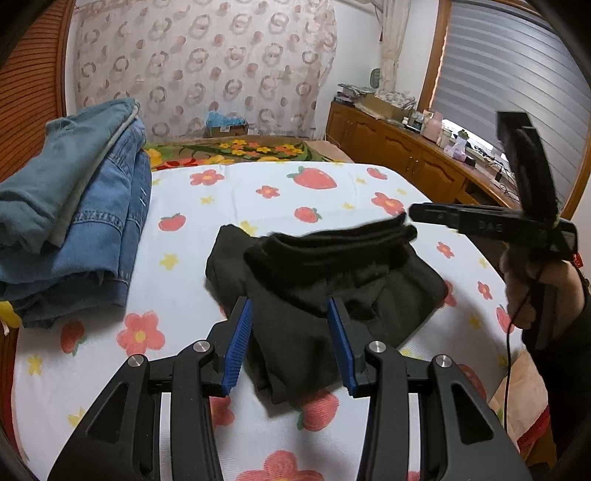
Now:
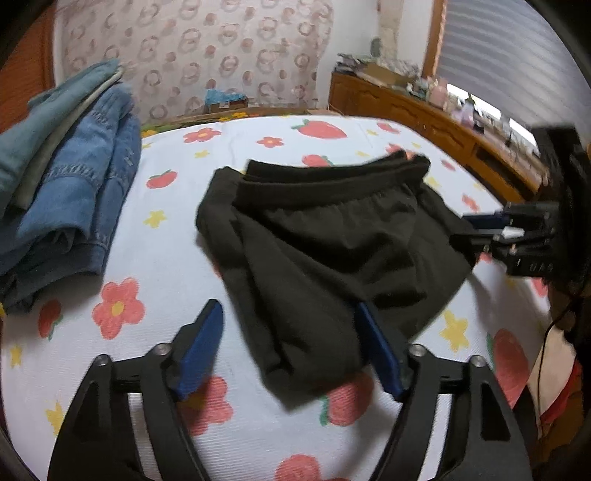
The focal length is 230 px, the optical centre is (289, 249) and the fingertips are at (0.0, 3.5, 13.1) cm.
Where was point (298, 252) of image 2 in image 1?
[290, 307]
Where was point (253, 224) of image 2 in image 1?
[252, 281]
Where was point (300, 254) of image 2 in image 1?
[291, 309]
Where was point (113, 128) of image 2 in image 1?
[130, 172]
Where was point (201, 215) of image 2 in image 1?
[211, 267]
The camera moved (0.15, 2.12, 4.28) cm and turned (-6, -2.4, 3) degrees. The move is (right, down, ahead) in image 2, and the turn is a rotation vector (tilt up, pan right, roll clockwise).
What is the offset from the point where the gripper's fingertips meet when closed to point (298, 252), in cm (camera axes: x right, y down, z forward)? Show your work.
Match in image 1: (290, 307)
Lens distortion: small
Corrected for the turn = (290, 307) rotated by (6, 2.4, -3) degrees = (302, 282)
Disparity in y = 282 − 252 = 30 px
Pixels from centre = 282 − 249 = 33 px
Depth = (focal length × move down − pixels from centre × move ahead) ÷ disparity = (230 × 2.12 − 33 × 4.28) ÷ 30 = (487.6 − 141.24) ÷ 30 = 346.36 ÷ 30 = 11.5 cm
Right of the camera = (x − centre x) × depth ÷ focal length = (298 − 289) × 11.5 ÷ 230 = 0.5 cm
Down from the camera = (y − centre y) × depth ÷ focal length = (252 − 249) × 11.5 ÷ 230 = 0.1 cm
From the fingertips = (right, down, depth) − fingertips = (0.5, 0.1, 11.5) − (0.0, 3.5, 13.1) = (0.5, -3.4, -1.6) cm
Between the fingers? no
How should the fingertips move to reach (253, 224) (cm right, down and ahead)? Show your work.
Match in image 1: (252, 281)
Lens distortion: small
Corrected for the turn = (252, 281) rotated by (6, 2.4, -3) degrees = (263, 258)
Disparity in y = 258 − 224 = 34 px
Pixels from centre = 258 − 249 = 9 px
Depth = (focal length × move down − pixels from centre × move ahead) ÷ disparity = (230 × 2.12 − 9 × 4.28) ÷ 34 = (487.6 − 38.52) ÷ 34 = 449.08 ÷ 34 = 13.2 cm
Right of the camera = (x − centre x) × depth ÷ focal length = (253 − 289) × 13.2 ÷ 230 = -2.1 cm
Down from the camera = (y − centre y) × depth ÷ focal length = (224 − 249) × 13.2 ÷ 230 = -1.4 cm
From the fingertips = (right, down, depth) − fingertips = (-2.1, -1.4, 13.2) − (0.0, 3.5, 13.1) = (-2.1, -4.9, 0.1) cm
Between the fingers? no
